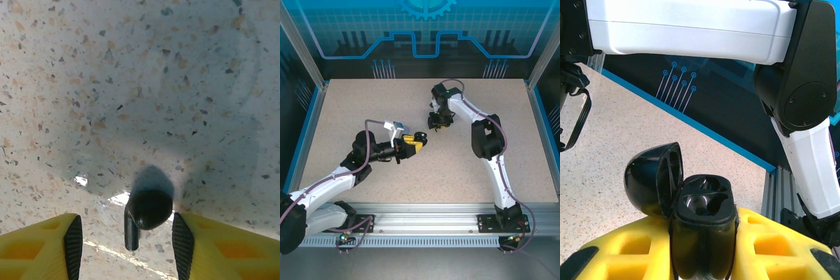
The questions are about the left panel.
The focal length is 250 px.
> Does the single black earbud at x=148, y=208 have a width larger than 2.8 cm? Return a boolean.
false
